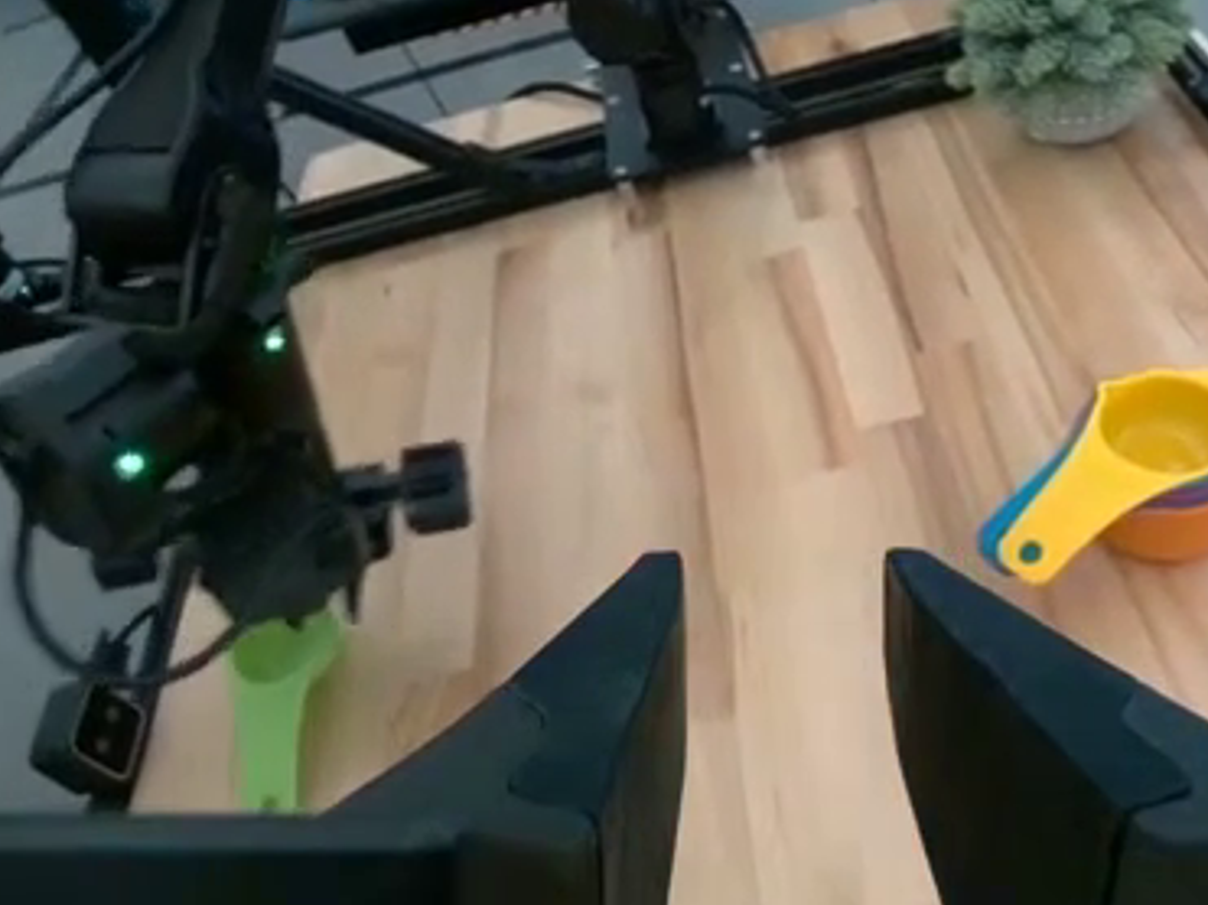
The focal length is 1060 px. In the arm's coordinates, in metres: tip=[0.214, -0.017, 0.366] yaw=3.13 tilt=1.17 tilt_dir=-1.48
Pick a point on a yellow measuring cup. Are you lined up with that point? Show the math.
Yellow measuring cup: at (1154, 441)
Going straight down, the gripper lands: below the picture
Gap right in the picture: about 0.143 m
Gap up in the picture: about 0.285 m
Picture right, in the arm's axes = (cos(yaw), sin(yaw)) = (cos(3.13), sin(3.13)) = (-1.000, 0.012)
Picture up, in the arm's axes = (-sin(yaw), cos(yaw)) = (-0.012, -1.000)
Move = gap right * picture right + gap up * picture up = 0.143 * (-1.000, 0.012) + 0.285 * (-0.012, -1.000) = (-0.146, -0.283) m
Target = tip + move = (0.214, -0.017) + (-0.146, -0.283) = (0.068, -0.300) m
Length of the move = sqrt((-0.146)^2 + (-0.283)^2) = 0.318 m
Lined up (within 0.02 m)? 0.318 >= 0.02, so no
